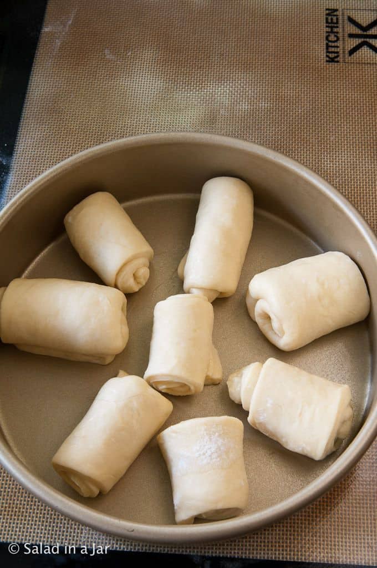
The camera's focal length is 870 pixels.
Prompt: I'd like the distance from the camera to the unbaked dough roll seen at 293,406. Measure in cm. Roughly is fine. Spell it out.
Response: Forty-eight centimetres

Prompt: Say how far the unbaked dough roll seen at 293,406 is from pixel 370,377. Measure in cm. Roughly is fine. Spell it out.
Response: Six centimetres

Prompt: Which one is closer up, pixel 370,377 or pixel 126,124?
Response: Pixel 370,377

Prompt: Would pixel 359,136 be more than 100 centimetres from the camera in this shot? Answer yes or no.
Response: No

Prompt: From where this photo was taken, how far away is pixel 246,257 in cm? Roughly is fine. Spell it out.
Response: Fifty-five centimetres

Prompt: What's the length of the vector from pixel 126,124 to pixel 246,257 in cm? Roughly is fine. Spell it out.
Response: Thirteen centimetres

